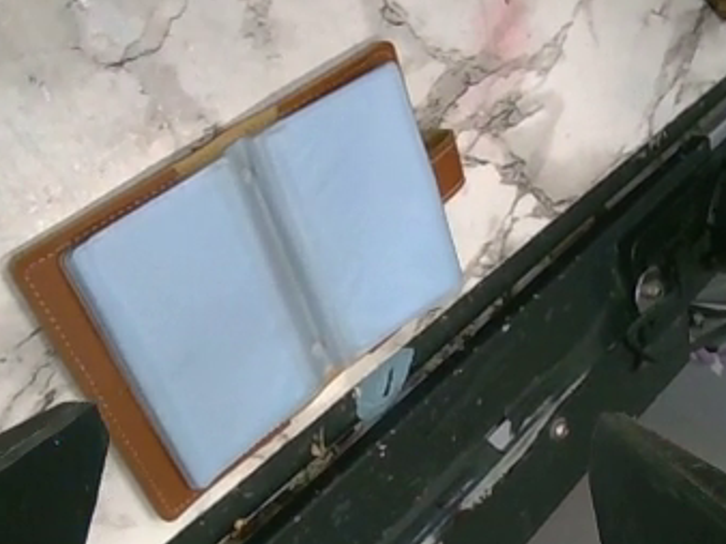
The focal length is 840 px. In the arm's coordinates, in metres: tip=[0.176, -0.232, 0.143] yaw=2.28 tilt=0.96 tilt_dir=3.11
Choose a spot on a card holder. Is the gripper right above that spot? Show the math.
Card holder: at (46, 265)
Going straight down, the gripper lands at: (43, 325)
Offset right in the picture ≈ 0.002 m
Offset up in the picture ≈ 0.016 m
Picture right, in the arm's axes = (cos(yaw), sin(yaw)) = (cos(2.28), sin(2.28)) = (-0.651, 0.759)
Picture up, in the arm's axes = (-sin(yaw), cos(yaw)) = (-0.759, -0.651)
Move = offset right × picture right + offset up × picture up = 0.002 × (-0.651, 0.759) + 0.016 × (-0.759, -0.651) = (-0.013, -0.009) m
New position = tip + move = (0.176, -0.232) + (-0.013, -0.009) = (0.163, -0.241) m
Distance to move = √((-0.013)² + (-0.009)²) = 0.016 m
Lined up (within 0.02 m)? 0.016 < 0.02, so yes
